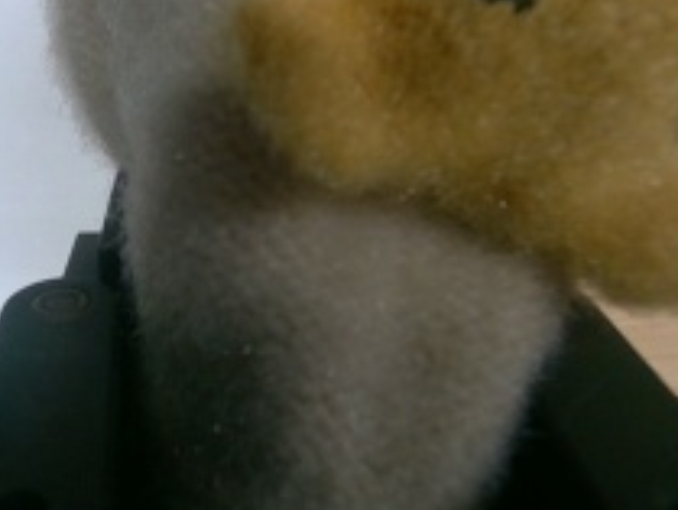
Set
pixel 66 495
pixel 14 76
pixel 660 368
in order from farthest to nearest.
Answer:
pixel 660 368
pixel 14 76
pixel 66 495

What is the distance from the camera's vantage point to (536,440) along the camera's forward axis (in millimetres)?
71

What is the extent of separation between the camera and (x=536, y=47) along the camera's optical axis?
0.187ft

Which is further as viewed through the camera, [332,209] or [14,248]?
[14,248]

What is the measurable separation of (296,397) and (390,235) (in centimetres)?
1.6

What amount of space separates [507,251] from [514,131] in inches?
0.45

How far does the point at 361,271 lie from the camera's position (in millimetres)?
62

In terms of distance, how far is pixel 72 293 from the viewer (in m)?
0.079

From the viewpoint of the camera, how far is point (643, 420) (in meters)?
0.070

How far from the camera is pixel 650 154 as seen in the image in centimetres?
6.1

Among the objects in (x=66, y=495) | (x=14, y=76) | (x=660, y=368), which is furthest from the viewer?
(x=660, y=368)

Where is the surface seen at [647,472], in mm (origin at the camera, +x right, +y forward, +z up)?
(25, 64, -18)

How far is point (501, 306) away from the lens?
2.58 inches

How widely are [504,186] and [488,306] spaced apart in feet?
0.036

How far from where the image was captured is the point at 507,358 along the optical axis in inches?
2.63

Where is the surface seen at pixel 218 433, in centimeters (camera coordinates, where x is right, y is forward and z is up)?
(-1.1, 6.6, -1.7)

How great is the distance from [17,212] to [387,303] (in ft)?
0.607

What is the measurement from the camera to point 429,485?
68 mm

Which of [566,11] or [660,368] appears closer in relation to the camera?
[566,11]

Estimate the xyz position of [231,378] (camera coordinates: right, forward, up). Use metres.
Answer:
(-0.010, 0.064, -0.011)

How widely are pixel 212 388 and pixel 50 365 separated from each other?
0.66 inches
